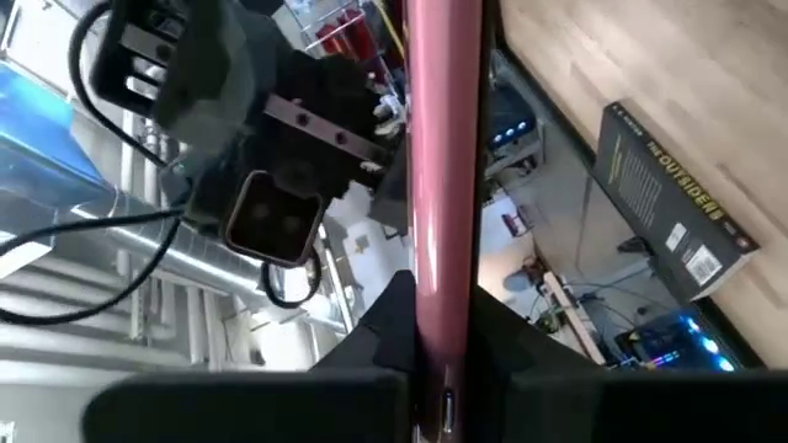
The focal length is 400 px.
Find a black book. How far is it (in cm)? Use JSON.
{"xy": [702, 245], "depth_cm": 40.4}
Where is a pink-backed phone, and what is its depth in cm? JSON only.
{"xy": [445, 20], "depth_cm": 6.2}
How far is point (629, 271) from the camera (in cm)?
281.6
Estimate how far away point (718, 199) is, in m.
0.37
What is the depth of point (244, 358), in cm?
348.6
